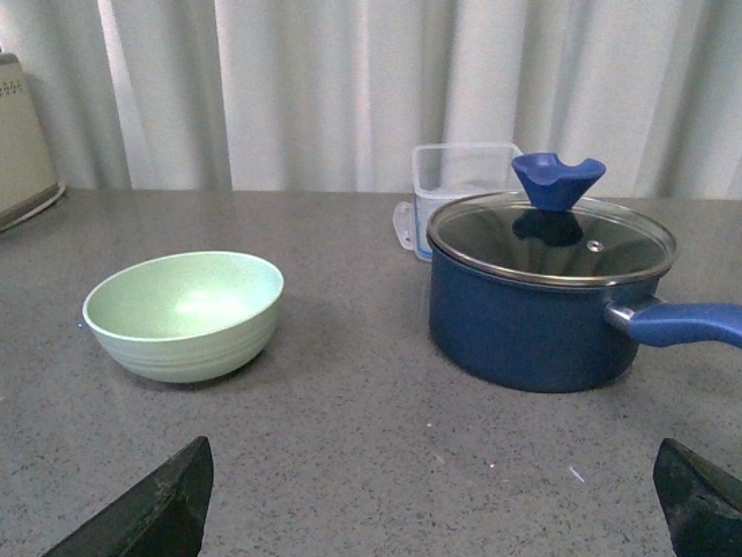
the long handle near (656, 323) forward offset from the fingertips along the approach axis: 18.1 centimeters
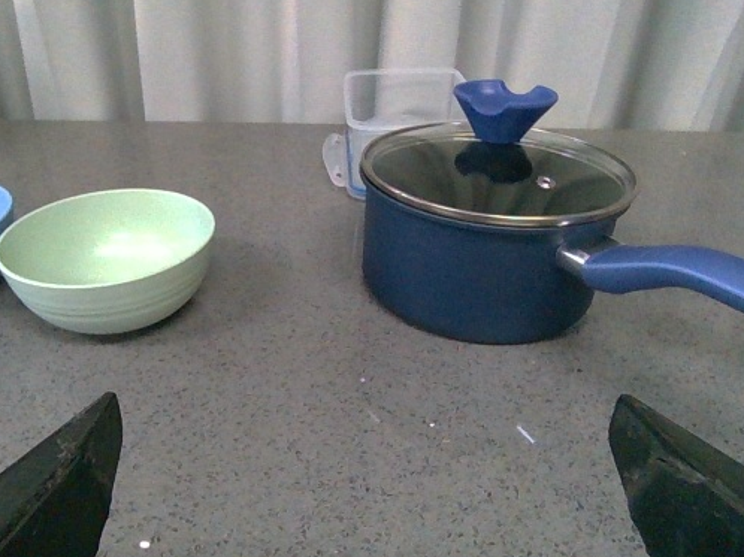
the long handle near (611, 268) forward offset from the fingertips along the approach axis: 18.1 centimeters
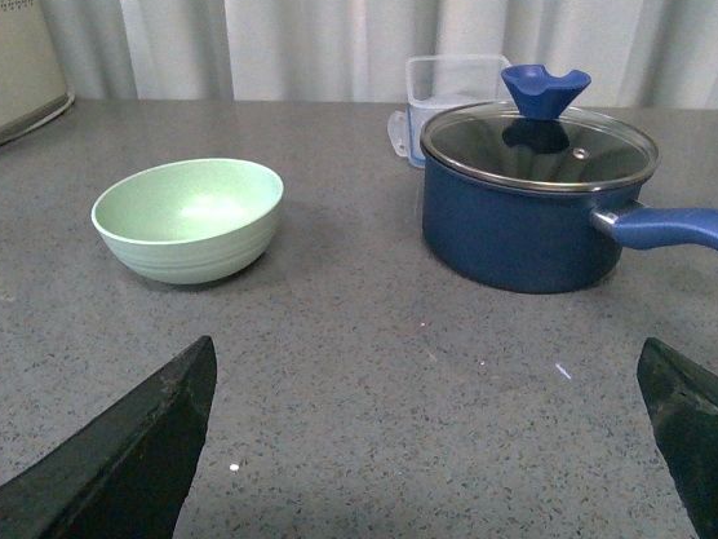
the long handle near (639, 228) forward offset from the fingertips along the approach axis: 18.1 centimeters
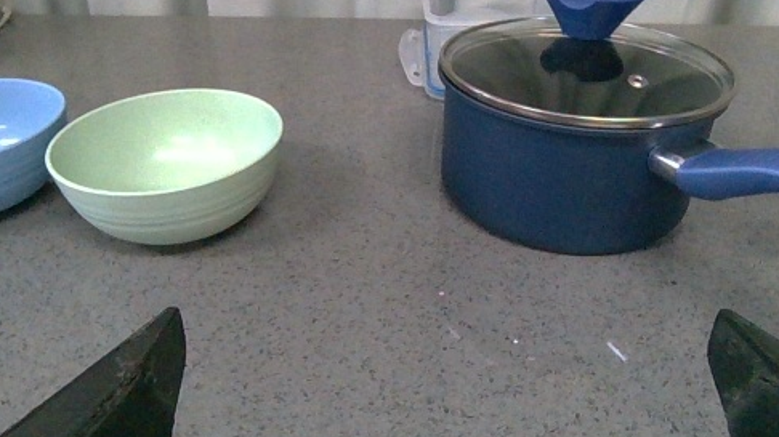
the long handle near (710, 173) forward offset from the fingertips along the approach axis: 18.1 centimeters
